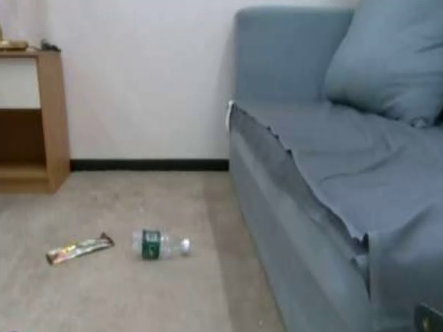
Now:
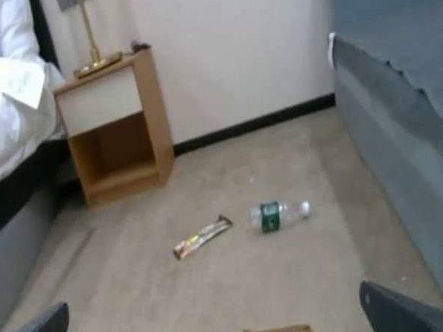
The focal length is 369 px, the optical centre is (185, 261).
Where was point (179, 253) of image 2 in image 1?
[52, 258]
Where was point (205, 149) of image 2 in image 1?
[102, 173]
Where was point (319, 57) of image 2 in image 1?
[220, 123]
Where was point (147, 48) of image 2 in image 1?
[58, 51]
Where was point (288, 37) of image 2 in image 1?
[195, 94]
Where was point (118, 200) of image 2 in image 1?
out of view
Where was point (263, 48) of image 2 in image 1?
[171, 95]
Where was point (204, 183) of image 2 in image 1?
[94, 202]
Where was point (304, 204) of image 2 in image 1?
[185, 241]
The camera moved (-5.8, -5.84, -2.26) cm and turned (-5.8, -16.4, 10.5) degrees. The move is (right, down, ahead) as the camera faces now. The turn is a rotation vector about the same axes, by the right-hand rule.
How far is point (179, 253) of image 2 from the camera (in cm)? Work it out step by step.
In image 1: (52, 258)
Lens distortion: small
With the camera's turn undone = (52, 258) rotated by (5.8, 16.4, -10.5) degrees = (160, 235)
Parallax in x = 160 - 179 = -19 px
Pixels from centre = 160 - 185 = -25 px
Depth = (focal length * move right - pixels from centre * move ahead) / parallax = (369 * (-5.8) - (-25) * (-2.26)) / (-19) = (-2140.2 - 56.5) / (-19) = -2196.7 / (-19) = 115.6 cm
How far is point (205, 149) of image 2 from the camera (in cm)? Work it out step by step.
In image 1: (102, 173)
Lens distortion: small, but non-square pixels can throw off triangulation
Depth by eye ≈ 187.7 cm
